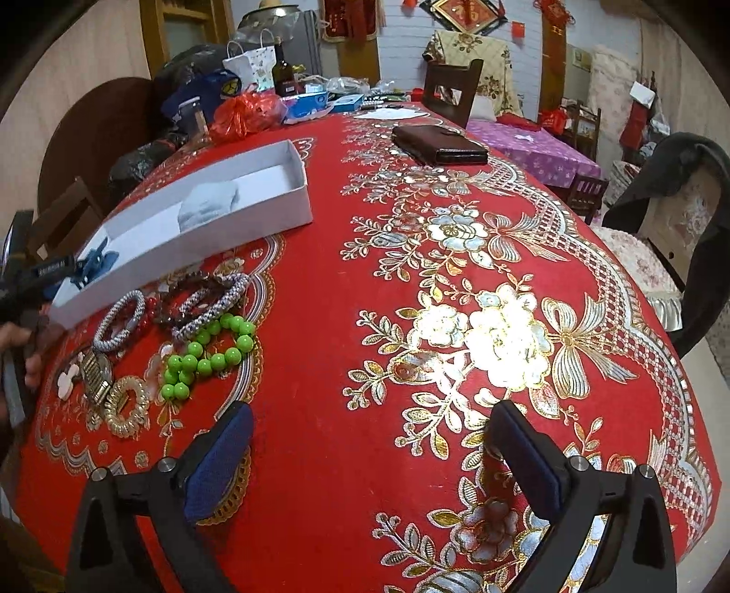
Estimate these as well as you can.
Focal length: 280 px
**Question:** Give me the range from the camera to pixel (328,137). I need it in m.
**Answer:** 0.420

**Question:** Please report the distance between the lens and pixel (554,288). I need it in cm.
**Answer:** 15.5

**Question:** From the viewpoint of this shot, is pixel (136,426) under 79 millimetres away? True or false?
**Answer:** False

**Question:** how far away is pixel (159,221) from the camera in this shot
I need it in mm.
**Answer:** 288

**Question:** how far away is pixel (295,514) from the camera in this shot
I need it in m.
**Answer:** 0.093

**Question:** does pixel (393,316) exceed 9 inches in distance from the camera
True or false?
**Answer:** False

